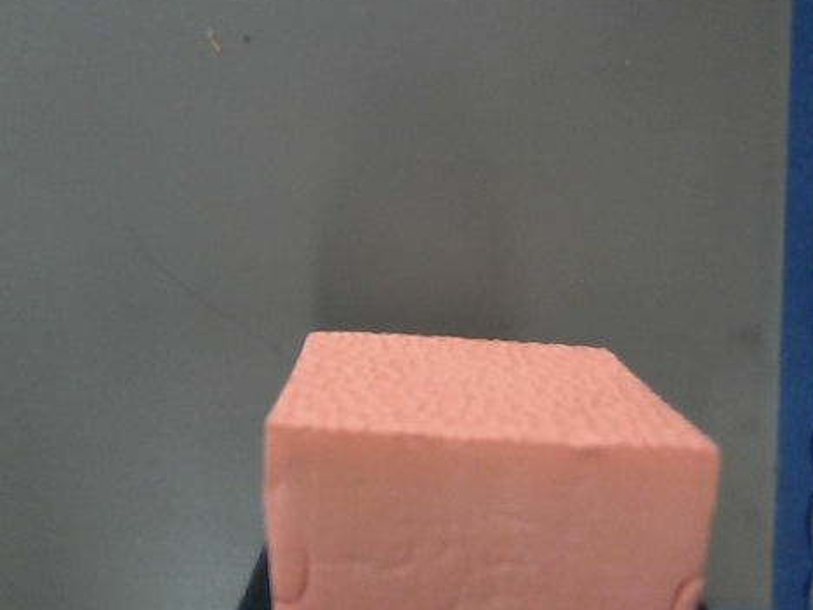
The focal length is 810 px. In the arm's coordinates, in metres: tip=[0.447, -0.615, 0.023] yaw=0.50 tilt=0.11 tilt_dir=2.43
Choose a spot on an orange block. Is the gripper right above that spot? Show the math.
Orange block: at (490, 508)
Spot straight below the gripper: (452, 559)
Gap right in the image: about 0.004 m
Gap up in the image: about 0.025 m
Image right, in the arm's axes = (cos(yaw), sin(yaw)) = (cos(0.50), sin(0.50)) = (0.878, 0.479)
Image up, in the arm's axes = (-sin(yaw), cos(yaw)) = (-0.479, 0.878)
Move = gap right * image right + gap up * image up = 0.004 * (0.878, 0.479) + 0.025 * (-0.479, 0.878) = (-0.008, 0.024) m
Goal = tip + move = (0.447, -0.615) + (-0.008, 0.024) = (0.439, -0.591) m
Distance to move = sqrt((-0.008)^2 + 0.024^2) = 0.025 m
Lined up (within 0.02 m)? 0.025 >= 0.02, so no
